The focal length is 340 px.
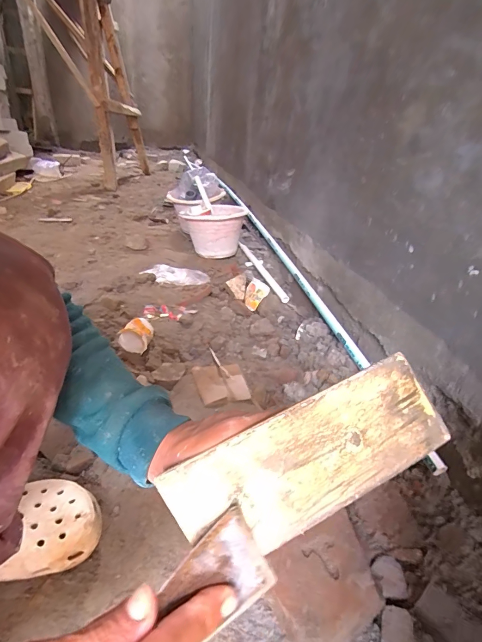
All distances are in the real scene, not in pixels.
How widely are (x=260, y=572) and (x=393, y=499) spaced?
1.224 feet

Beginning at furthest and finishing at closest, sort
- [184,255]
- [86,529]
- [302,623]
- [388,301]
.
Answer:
[184,255]
[388,301]
[86,529]
[302,623]

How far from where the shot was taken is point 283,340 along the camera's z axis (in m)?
0.89

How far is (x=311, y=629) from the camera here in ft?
1.18

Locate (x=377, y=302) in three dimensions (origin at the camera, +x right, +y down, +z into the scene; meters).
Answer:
(0.274, -0.039, 0.698)

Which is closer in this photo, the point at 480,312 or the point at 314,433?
the point at 314,433

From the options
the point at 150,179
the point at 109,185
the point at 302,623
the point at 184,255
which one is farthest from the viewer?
the point at 150,179

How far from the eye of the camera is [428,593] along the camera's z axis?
42.3 cm

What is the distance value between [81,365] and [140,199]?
1.96 meters

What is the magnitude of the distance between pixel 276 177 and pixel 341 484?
1.29 m

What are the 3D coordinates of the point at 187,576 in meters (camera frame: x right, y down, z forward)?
(-0.032, 0.152, 0.206)

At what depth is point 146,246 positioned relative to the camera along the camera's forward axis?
133.5 cm

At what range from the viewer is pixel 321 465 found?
227 mm

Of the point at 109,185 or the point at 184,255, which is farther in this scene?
the point at 109,185

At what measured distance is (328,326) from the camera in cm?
85.8

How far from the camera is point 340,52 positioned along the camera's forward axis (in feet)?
2.58

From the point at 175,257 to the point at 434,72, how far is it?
97.4 cm

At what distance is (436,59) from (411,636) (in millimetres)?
737

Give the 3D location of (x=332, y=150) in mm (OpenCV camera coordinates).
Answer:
(249, -469, 936)

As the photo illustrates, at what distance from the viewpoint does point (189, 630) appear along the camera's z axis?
18.5 centimetres

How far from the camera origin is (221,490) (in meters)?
0.23

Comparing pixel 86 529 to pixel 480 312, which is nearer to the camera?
pixel 86 529

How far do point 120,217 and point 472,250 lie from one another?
162.1 centimetres
